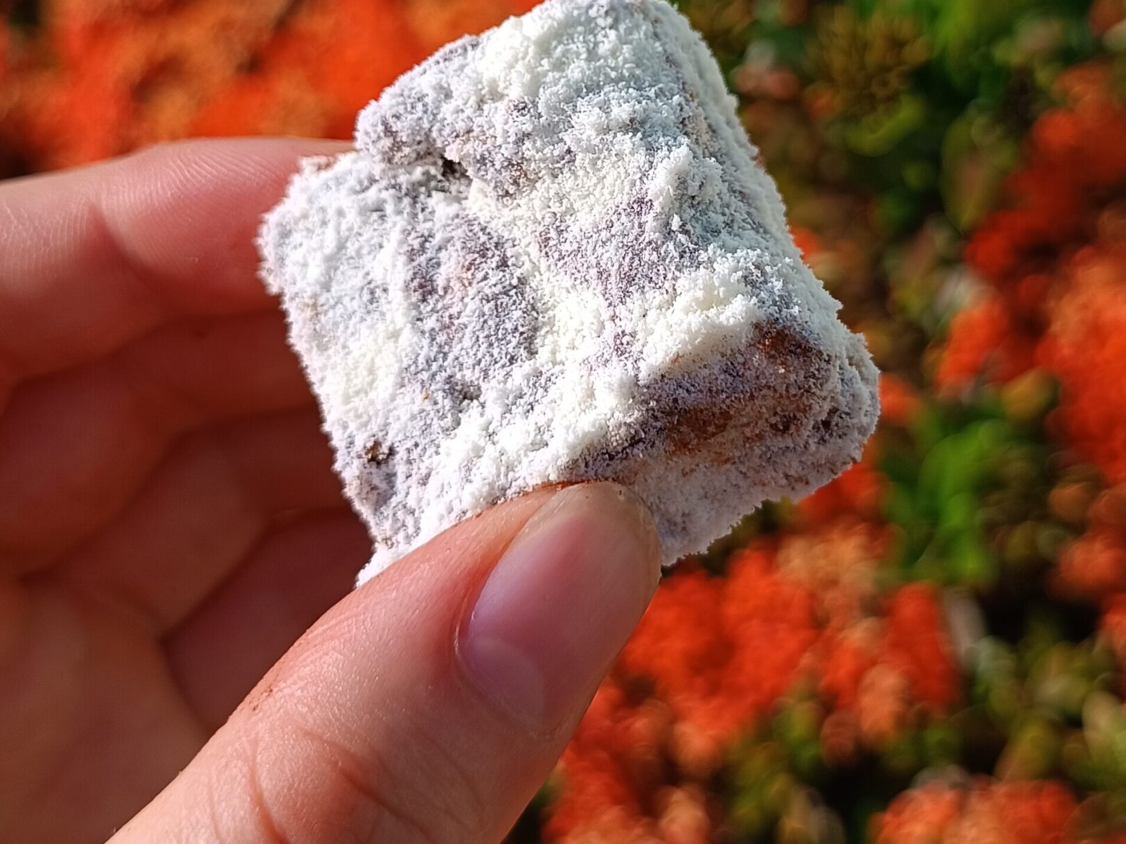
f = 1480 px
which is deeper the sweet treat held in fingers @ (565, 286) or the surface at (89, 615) The surface at (89, 615).
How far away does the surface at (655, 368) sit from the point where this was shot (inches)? 3.2 inches.
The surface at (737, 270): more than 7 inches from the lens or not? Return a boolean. False
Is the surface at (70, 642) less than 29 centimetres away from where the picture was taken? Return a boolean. True
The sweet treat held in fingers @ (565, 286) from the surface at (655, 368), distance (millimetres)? 9 millimetres.
